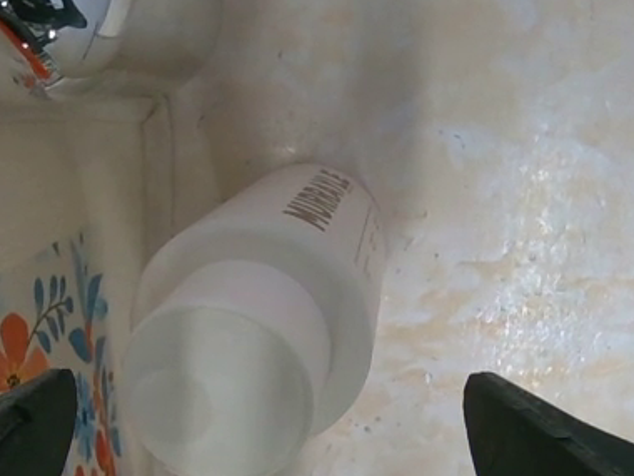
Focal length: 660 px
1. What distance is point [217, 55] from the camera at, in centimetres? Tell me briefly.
Somewhere near 28.3 cm.
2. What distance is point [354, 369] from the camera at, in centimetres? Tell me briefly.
Somewhere near 17.9 cm.
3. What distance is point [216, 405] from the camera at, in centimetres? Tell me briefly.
Somewhere near 14.5 cm.
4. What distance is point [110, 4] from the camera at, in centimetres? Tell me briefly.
Somewhere near 17.3 cm.
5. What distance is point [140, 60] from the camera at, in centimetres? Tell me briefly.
Somewhere near 20.7 cm.
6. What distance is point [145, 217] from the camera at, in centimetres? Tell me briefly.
Somewhere near 30.2 cm.
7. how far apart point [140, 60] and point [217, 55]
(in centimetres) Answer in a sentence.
My estimate is 7.9 cm.
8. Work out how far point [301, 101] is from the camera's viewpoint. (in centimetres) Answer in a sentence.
That's 28.2 cm.
